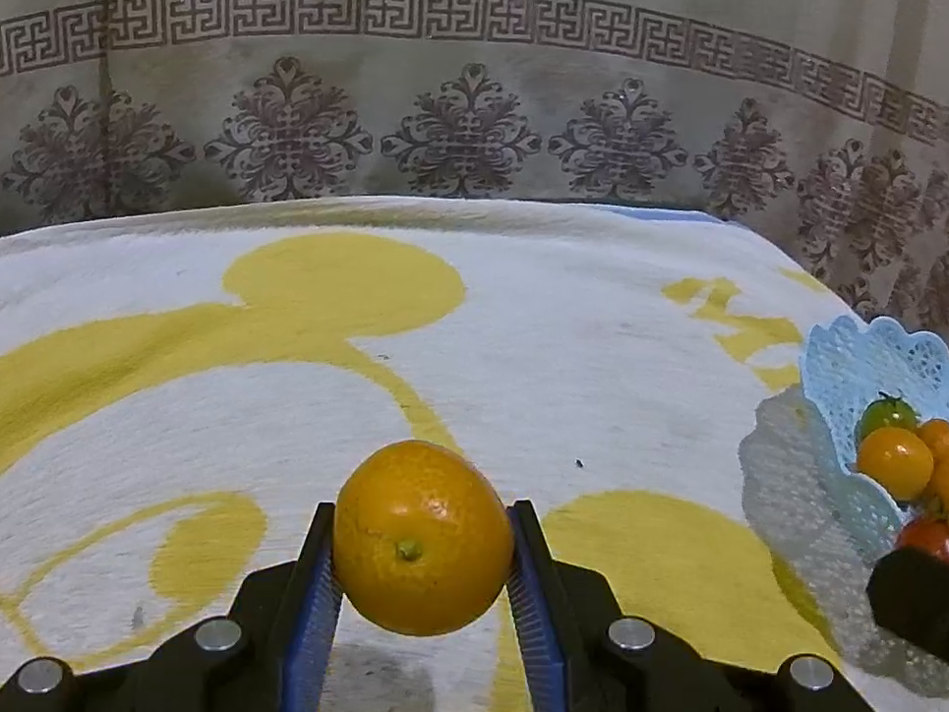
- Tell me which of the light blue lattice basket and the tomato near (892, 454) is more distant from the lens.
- That would be the light blue lattice basket.
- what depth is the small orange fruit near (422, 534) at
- About 0.093 meters from the camera.
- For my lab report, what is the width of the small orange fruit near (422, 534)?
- It measures about 0.033 meters.
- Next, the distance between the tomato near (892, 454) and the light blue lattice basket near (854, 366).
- About 0.073 meters.
